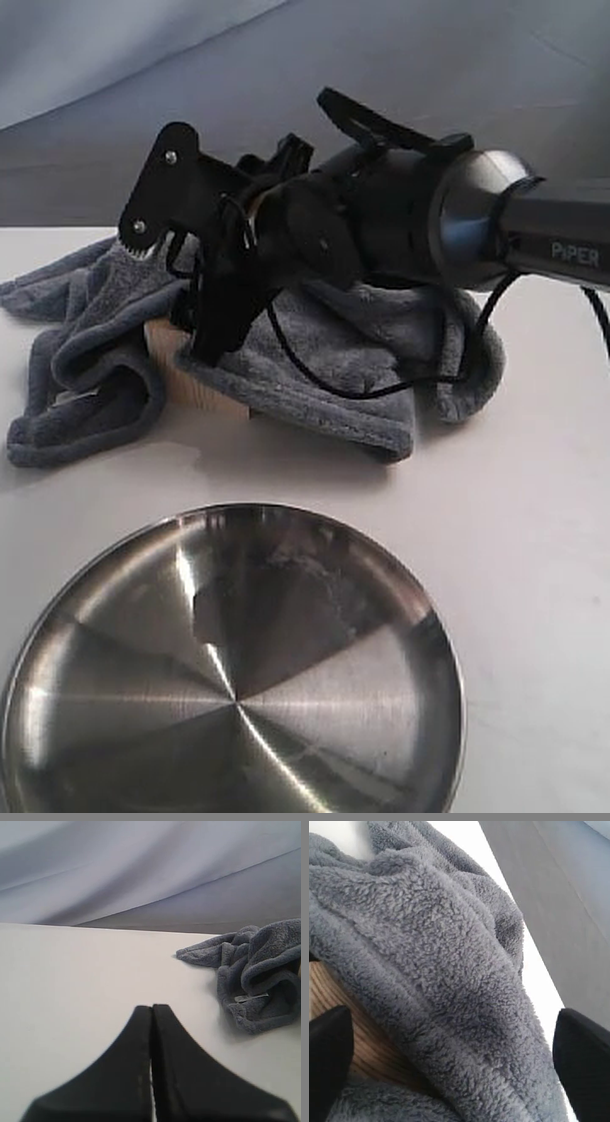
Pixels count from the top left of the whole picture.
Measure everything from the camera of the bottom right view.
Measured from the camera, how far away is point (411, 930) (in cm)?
14.2

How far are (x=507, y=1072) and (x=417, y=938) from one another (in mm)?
71

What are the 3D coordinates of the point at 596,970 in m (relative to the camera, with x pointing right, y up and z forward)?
(0.328, 0.003, 0.754)

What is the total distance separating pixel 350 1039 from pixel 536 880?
0.771 meters

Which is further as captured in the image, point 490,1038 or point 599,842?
point 599,842

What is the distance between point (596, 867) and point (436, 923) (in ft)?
2.187

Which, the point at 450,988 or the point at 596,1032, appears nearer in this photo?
the point at 596,1032

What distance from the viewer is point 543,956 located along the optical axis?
0.835m

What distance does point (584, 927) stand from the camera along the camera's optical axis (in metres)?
0.748

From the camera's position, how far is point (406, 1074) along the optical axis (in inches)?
5.41

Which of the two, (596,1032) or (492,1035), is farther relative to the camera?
(492,1035)

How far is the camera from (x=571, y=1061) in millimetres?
108

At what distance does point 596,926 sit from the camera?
2.389 ft

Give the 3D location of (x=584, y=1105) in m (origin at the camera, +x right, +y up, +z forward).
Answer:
(0.039, -0.042, 0.100)

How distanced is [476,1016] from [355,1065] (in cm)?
5.4

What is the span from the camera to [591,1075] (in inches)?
3.75

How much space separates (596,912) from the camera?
0.719 m
